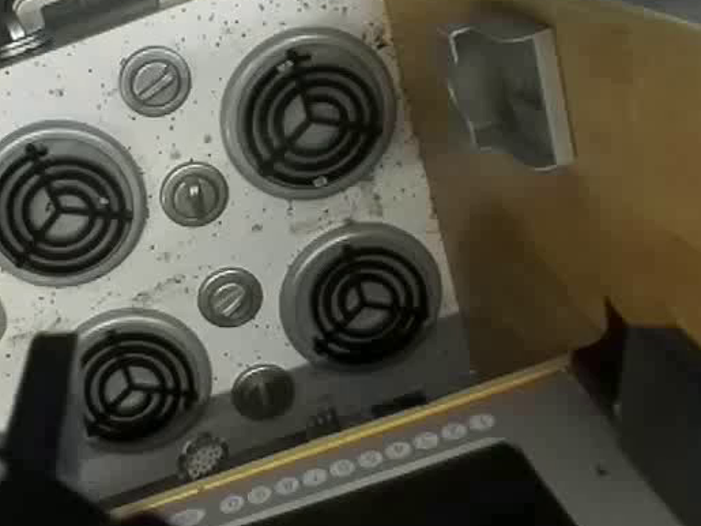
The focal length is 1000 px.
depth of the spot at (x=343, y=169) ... 78 cm
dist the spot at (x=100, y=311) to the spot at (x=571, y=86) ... 42 cm
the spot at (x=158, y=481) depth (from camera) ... 80 cm
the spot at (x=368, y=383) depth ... 85 cm
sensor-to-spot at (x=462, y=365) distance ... 86 cm
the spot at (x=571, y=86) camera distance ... 53 cm
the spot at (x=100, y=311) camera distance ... 78 cm
